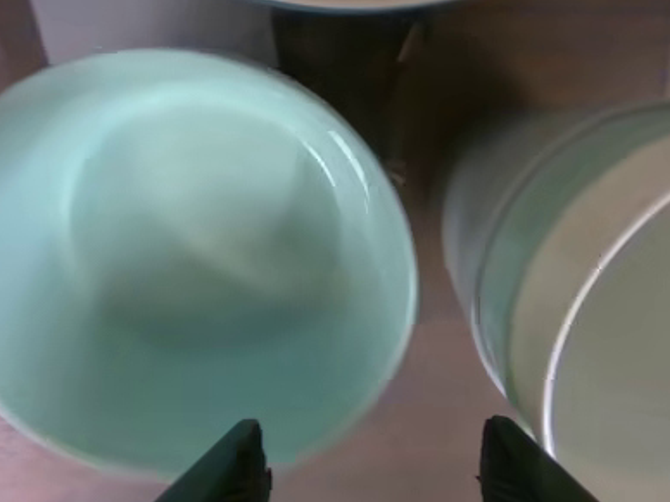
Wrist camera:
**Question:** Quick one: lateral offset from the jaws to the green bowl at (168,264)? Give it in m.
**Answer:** 0.072 m left, more or less.

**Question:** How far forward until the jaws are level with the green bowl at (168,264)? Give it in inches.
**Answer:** 3.9 in forward.

